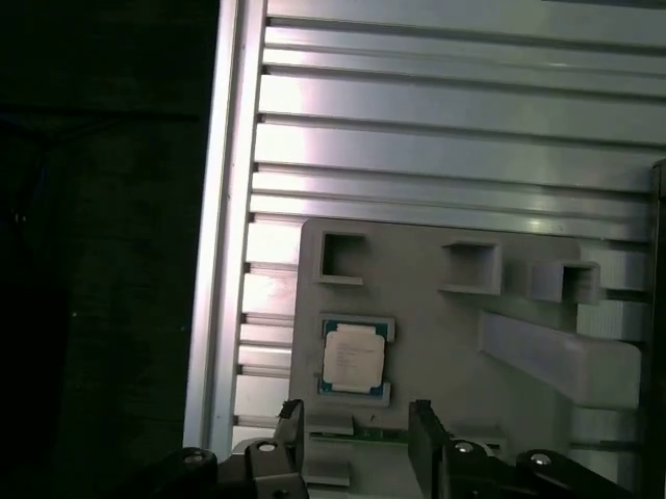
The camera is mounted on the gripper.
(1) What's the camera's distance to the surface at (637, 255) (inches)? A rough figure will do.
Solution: It's roughly 13 in from the lens.
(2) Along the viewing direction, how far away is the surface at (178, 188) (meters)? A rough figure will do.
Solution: Close to 1.16 m.
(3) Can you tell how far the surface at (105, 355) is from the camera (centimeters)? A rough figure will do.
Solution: I'd say 116 cm.
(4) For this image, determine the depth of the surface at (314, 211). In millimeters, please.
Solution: Looks like 326 mm.
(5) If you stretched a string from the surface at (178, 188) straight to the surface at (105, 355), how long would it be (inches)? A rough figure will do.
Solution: Straight line: 20 in.
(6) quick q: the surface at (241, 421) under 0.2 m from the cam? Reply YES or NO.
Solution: NO
